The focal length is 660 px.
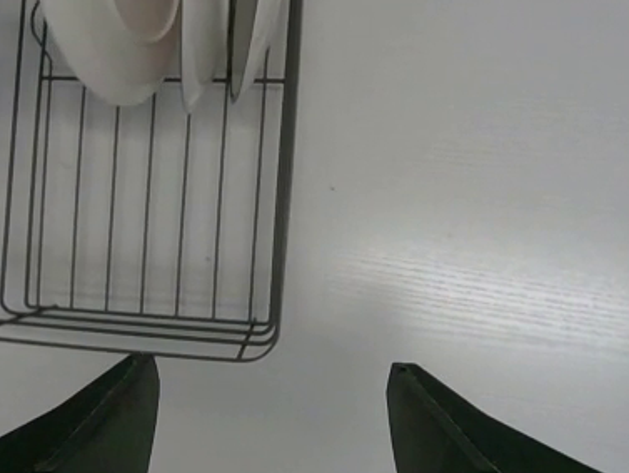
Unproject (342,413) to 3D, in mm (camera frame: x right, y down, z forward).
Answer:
(22, 141, 517)

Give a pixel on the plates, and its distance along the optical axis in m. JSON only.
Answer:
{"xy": [117, 4], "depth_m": 0.385}

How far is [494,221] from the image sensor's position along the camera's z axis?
20.39 inches

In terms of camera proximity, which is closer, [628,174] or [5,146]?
[628,174]

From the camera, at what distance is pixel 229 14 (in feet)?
1.38

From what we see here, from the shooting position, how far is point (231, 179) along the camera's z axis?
538mm

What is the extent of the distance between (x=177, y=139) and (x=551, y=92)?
29.8cm

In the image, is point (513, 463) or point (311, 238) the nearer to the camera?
point (513, 463)

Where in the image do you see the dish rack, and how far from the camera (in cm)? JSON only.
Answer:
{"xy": [109, 335], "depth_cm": 53.8}

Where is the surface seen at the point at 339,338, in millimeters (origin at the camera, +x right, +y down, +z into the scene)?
(19, 81, 521)

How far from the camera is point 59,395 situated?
1.773ft

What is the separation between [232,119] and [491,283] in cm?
24.4

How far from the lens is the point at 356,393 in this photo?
0.52 metres

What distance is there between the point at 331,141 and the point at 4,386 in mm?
349

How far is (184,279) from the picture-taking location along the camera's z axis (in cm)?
53.4

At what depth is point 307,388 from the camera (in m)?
0.52

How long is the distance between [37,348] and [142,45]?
0.28 m

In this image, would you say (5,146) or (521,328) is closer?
(521,328)

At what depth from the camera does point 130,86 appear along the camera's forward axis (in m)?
0.41
